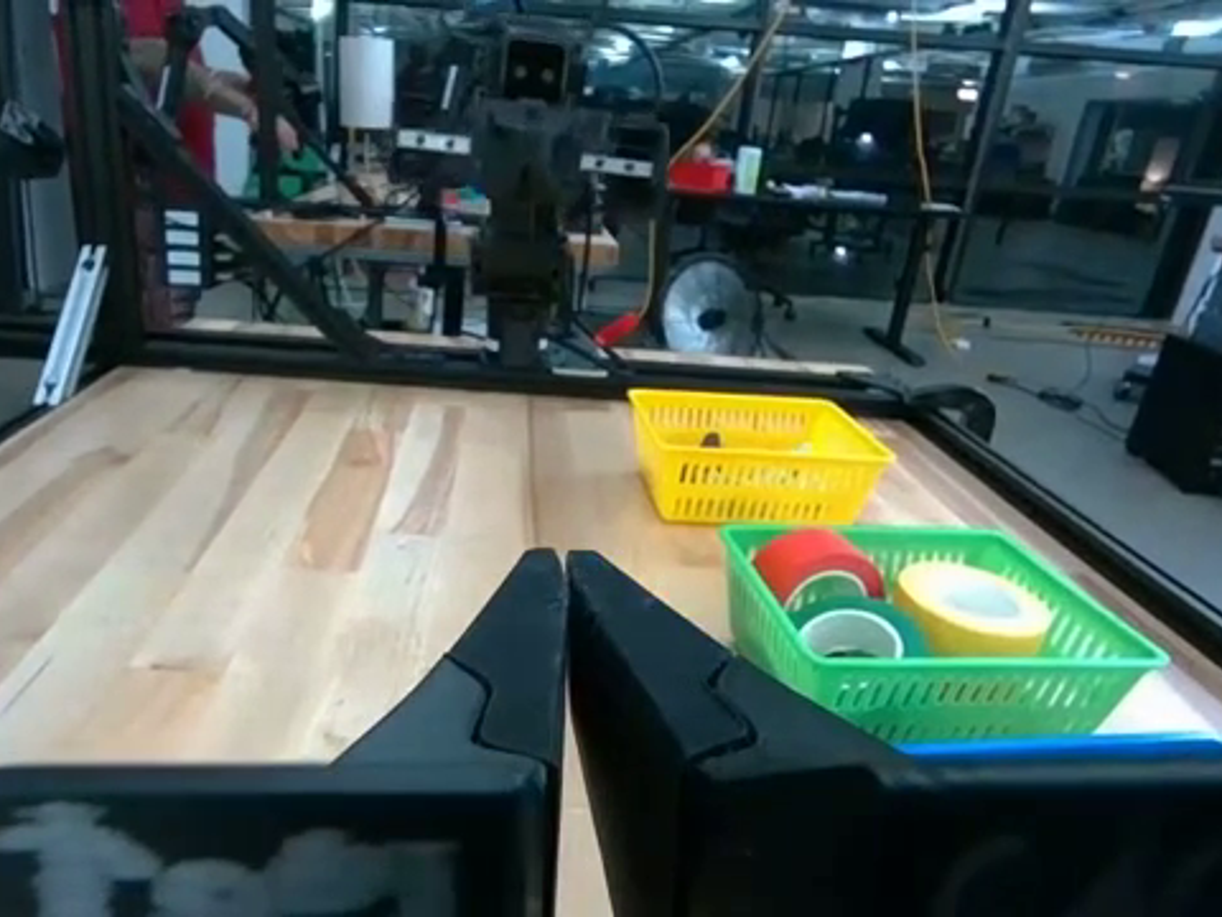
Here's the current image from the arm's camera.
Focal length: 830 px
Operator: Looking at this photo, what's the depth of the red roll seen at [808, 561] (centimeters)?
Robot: 37.6 cm
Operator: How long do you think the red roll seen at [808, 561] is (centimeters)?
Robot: 5.0 cm
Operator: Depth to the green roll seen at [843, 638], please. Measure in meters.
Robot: 0.369 m
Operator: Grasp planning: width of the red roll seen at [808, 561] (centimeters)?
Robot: 3.0 cm
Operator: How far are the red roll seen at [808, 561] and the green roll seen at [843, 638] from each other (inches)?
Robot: 1.4 in
